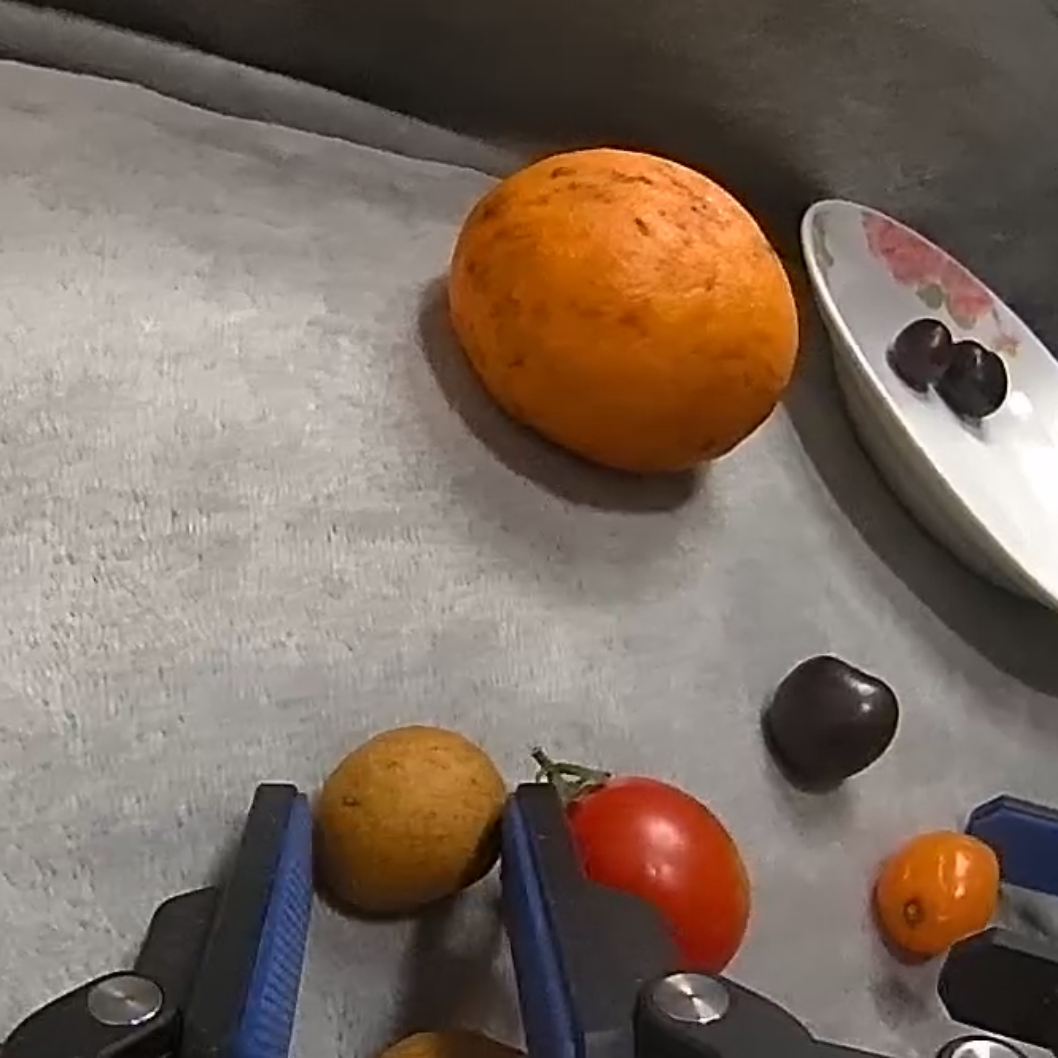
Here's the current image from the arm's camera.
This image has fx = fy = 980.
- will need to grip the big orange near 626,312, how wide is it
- 2.7 inches
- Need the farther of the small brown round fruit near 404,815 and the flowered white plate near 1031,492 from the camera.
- the flowered white plate
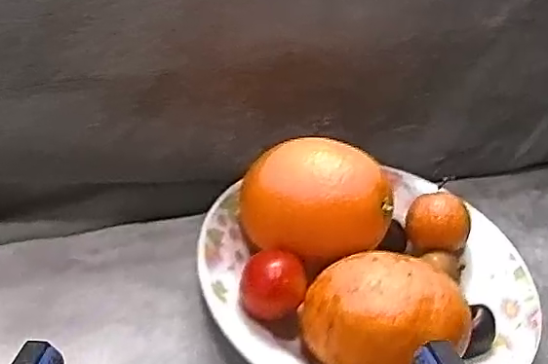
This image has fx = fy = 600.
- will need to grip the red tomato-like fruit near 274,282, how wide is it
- 1.2 inches
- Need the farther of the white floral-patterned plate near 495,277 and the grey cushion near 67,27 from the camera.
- the white floral-patterned plate
